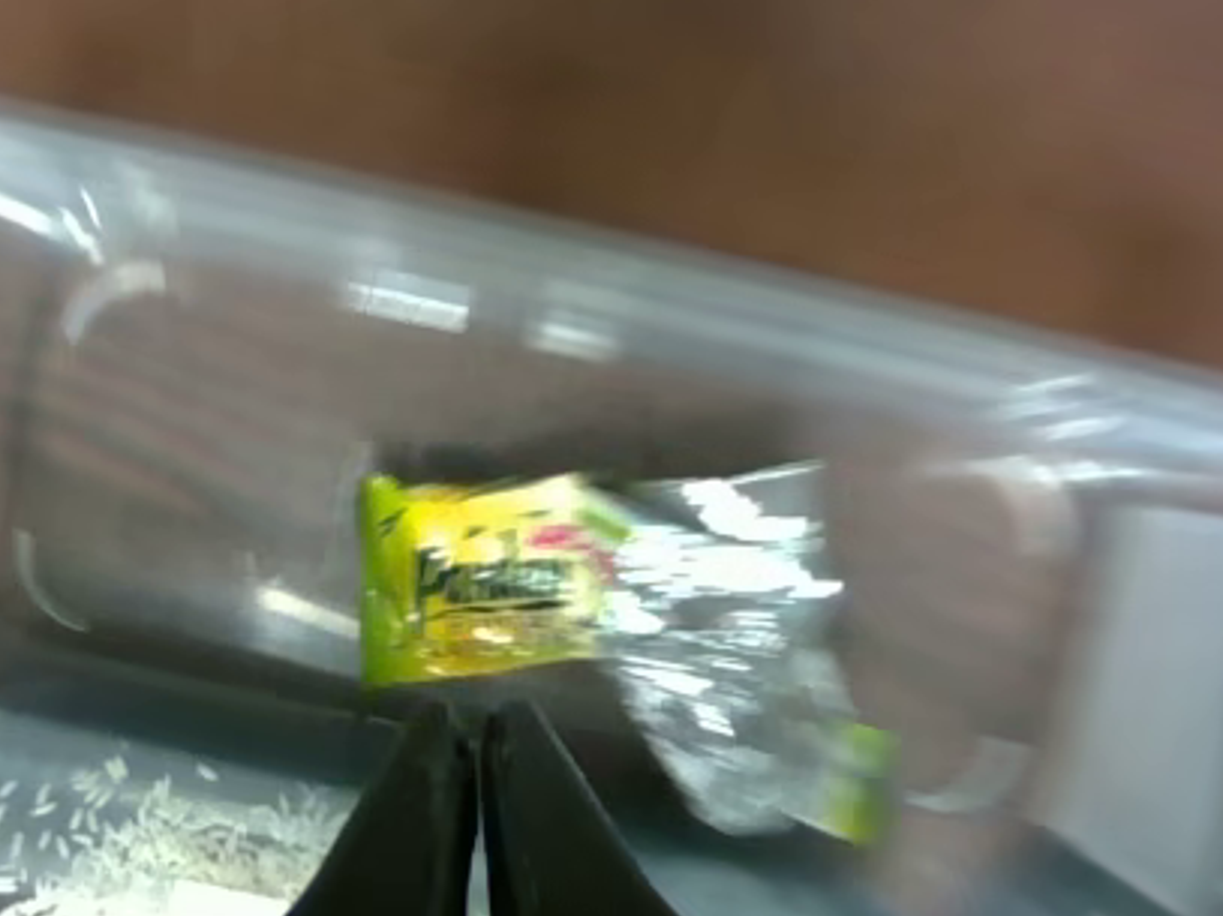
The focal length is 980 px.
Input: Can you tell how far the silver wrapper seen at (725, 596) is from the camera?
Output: Roughly 25.5 cm.
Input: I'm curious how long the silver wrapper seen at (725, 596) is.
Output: Maybe 9.4 cm.
